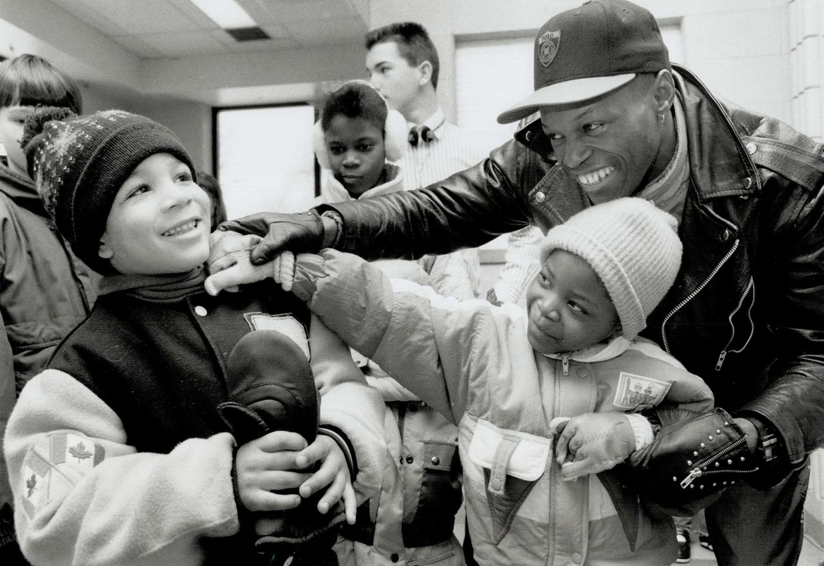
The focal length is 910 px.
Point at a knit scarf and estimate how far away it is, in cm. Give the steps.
Location: (671, 174)
Opposite edges: (665, 210), (677, 96)
Size in pixels = √((677 - 665)² + (210 - 96)²) = 115 px
True size ≈ 18.2 cm
Depth = focal length × true size / size in pixels = 910 × 18.2 / 115 = 144.0 cm
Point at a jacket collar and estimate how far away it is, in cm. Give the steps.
Location: (703, 149)
Opposite edges: (518, 141), (740, 142)
Size in pixels = √((740 - 518)² + (142 - 141)²) = 222 px
True size ≈ 35.6 cm
Depth = focal length × true size / size in pixels = 910 × 35.6 / 222 = 145.9 cm
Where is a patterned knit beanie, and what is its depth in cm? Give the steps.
Location: (90, 168)
Opposite edges: (55, 222), (126, 112)
Size in pixels = √((126 - 55)² + (222 - 112)²) = 131 px
True size ≈ 17.4 cm
Depth = focal length × true size / size in pixels = 910 × 17.4 / 131 = 120.9 cm
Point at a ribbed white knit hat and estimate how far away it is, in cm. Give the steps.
Location: (625, 253)
Opposite edges: (583, 210), (662, 297)
Size in pixels = √((662 - 583)² + (297 - 210)²) = 118 px
True size ≈ 17.4 cm
Depth = focal length × true size / size in pixels = 910 × 17.4 / 118 = 134.2 cm
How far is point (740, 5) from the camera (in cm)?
155.1
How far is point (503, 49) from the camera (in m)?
1.60
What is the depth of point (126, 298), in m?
1.23
